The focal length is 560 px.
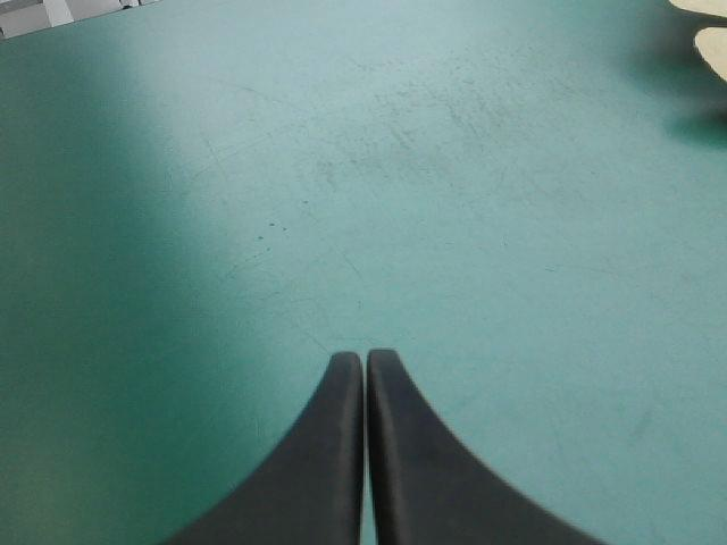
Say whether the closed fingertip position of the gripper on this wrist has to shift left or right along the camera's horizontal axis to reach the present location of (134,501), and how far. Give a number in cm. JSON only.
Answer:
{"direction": "left", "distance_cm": 10.5}

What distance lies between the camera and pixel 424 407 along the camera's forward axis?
92mm

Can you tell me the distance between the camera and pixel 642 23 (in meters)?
0.53

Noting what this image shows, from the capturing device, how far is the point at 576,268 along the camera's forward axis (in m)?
0.33

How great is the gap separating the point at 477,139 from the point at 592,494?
26.3 centimetres

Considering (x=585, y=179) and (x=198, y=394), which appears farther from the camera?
(x=585, y=179)

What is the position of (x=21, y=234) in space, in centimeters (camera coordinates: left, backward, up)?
(23.9, -40.1, 0.7)

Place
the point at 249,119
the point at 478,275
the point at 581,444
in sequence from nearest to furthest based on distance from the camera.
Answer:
the point at 581,444, the point at 478,275, the point at 249,119

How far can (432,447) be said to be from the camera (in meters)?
0.08

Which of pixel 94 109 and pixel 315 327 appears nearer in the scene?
pixel 315 327

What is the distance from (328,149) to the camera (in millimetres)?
436

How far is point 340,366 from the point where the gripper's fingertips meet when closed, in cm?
1.5

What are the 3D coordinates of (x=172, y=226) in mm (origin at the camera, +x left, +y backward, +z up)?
(130, -391, 13)

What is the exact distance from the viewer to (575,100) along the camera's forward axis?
17.74 inches

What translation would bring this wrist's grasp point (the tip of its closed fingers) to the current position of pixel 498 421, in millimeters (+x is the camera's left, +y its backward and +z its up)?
(-65, -151, -54)

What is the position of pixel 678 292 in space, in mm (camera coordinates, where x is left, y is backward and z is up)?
(-176, -313, -26)

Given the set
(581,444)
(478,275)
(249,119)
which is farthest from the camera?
(249,119)

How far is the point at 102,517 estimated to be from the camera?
258 millimetres

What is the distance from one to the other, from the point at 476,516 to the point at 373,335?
25.0cm

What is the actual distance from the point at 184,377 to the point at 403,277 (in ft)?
0.45

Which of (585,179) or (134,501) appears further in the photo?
(585,179)

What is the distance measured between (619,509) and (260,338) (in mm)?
192

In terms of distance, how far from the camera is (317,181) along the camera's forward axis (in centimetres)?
41.1

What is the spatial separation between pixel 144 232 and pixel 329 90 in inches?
8.17

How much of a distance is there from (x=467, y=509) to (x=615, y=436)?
0.23 metres

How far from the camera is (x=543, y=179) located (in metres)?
0.39

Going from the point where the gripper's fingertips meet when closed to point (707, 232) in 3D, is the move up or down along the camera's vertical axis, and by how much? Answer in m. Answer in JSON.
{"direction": "up", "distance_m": 0.039}
